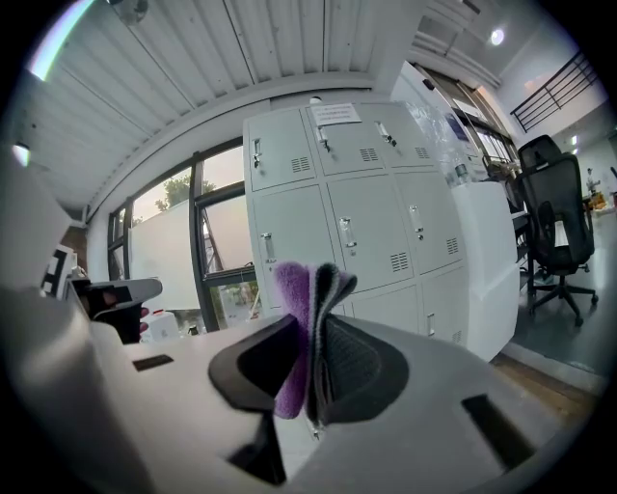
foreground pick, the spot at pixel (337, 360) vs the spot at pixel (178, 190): The spot at pixel (337, 360).
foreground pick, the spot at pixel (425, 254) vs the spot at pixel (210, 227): The spot at pixel (425, 254).
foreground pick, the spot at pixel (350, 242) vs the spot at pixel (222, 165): The spot at pixel (350, 242).
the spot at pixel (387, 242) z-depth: 0.499 metres.
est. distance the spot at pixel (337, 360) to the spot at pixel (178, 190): 2.273 metres.
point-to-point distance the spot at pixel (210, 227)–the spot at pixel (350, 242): 1.565 metres.
